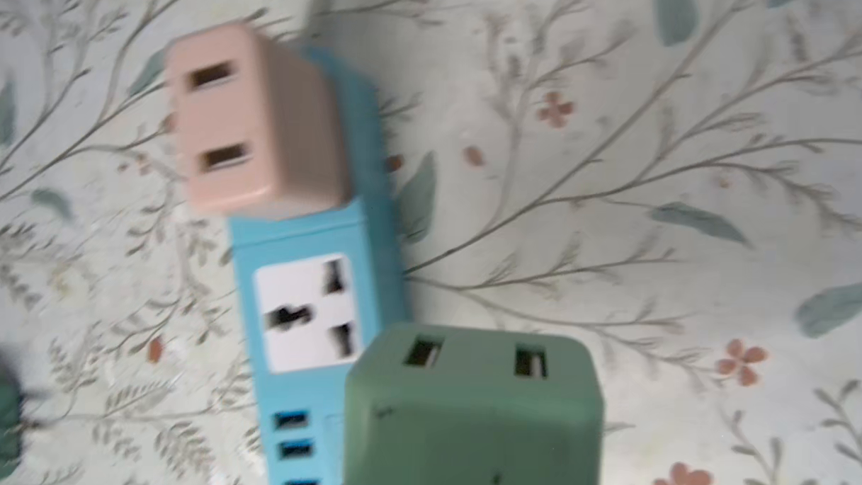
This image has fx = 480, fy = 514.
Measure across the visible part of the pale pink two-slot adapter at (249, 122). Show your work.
Real size ~ 4.4 cm
Opposite edges: (175, 140), (335, 103)
Apparent size = sqrt((335 - 175)**2 + (140 - 103)**2) = 164 px
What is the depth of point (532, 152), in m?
0.172
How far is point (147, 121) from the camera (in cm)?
20.1
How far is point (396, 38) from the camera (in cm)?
18.0
